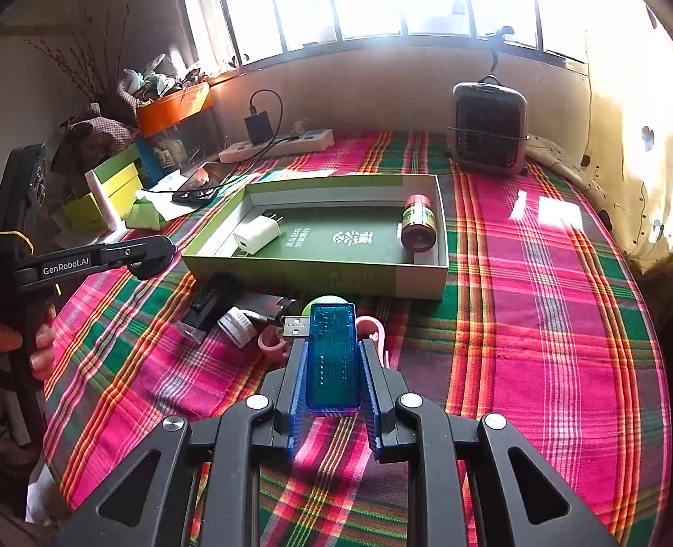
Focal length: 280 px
The z-distance from the camera to point (331, 362) is 116 mm.
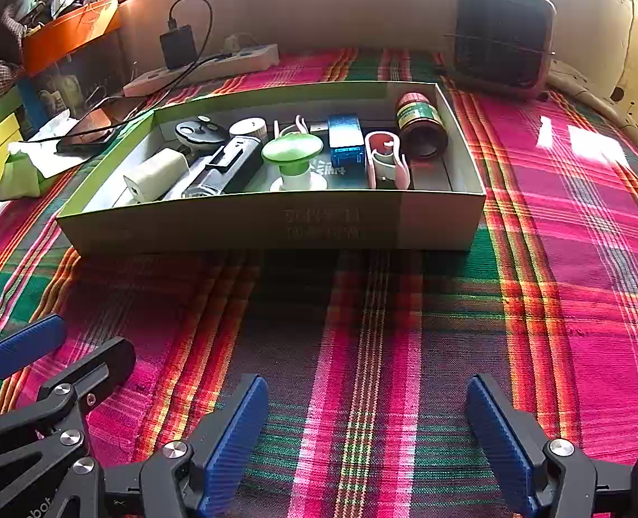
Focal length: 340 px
The z-distance from the camera to point (155, 361) is 137 mm.
